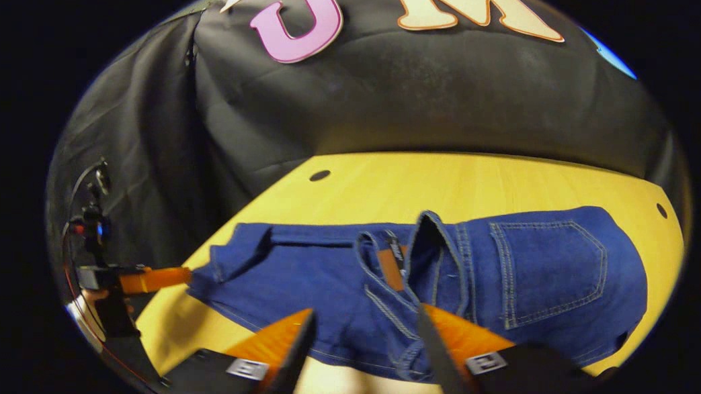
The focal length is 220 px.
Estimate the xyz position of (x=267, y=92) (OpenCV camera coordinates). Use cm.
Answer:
(-23.9, -35.5, 54.9)

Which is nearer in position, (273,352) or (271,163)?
(273,352)

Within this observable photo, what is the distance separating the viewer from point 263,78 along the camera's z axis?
1.692 ft

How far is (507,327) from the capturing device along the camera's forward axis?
0.388 ft

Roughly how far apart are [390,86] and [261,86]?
14.36 inches

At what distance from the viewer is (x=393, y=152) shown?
541 millimetres

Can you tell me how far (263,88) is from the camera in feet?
1.77

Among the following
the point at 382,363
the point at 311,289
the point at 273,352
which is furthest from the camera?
the point at 311,289

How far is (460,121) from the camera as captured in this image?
0.42m

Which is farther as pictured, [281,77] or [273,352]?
[281,77]

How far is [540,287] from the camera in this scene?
0.14 m

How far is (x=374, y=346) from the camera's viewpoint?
0.481ft

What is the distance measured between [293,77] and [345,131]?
226 millimetres

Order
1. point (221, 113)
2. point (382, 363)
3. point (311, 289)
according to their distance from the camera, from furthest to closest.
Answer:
point (221, 113), point (311, 289), point (382, 363)

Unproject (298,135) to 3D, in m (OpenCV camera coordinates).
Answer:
(-0.151, -0.212, 0.625)

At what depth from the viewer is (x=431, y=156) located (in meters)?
0.48

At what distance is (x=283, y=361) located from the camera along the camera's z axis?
0.202 ft

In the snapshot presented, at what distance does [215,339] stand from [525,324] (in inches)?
13.48

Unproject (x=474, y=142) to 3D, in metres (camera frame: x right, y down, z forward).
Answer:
(0.275, -0.154, 0.438)

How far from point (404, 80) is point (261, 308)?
1.735ft

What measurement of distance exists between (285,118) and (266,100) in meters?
0.09

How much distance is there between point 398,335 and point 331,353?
6.3 cm
